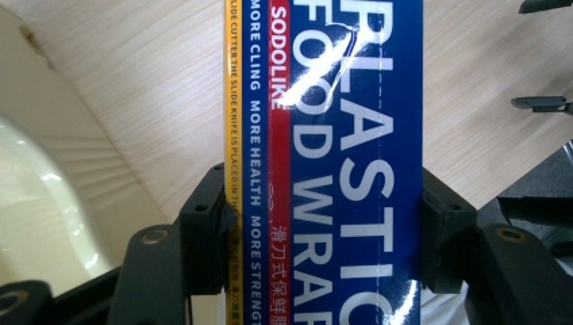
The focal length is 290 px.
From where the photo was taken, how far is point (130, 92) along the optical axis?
0.902ft

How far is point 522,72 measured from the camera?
35.1cm

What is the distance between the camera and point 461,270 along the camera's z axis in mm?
76

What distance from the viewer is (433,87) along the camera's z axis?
33.1cm

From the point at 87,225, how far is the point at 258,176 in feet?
0.388

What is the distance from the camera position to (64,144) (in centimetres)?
19.9

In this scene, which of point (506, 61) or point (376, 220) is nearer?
point (376, 220)

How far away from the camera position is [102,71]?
0.880ft

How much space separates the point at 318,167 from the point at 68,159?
18.9 centimetres

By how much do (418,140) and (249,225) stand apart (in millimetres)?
52

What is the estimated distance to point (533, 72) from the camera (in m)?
0.353

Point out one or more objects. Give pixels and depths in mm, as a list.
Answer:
- box (325, 168): 80 mm

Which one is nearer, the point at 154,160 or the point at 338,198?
the point at 338,198

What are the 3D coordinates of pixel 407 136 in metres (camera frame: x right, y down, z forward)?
(0.034, -0.007, 0.081)

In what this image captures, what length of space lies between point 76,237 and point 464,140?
380mm

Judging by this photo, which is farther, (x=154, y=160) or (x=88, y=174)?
(x=154, y=160)

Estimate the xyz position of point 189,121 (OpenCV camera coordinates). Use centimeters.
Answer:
(-9.5, -4.1, 28.8)

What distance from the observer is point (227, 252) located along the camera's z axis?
3.14 inches
